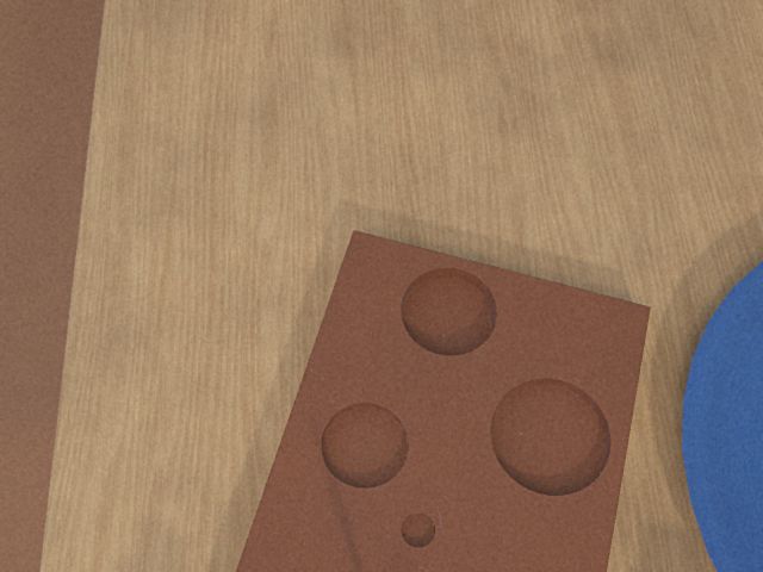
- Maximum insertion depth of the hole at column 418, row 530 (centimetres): 0.4
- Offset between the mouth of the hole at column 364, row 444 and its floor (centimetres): 0.6
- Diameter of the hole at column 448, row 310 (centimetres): 4.6
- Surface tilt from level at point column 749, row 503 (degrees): 16
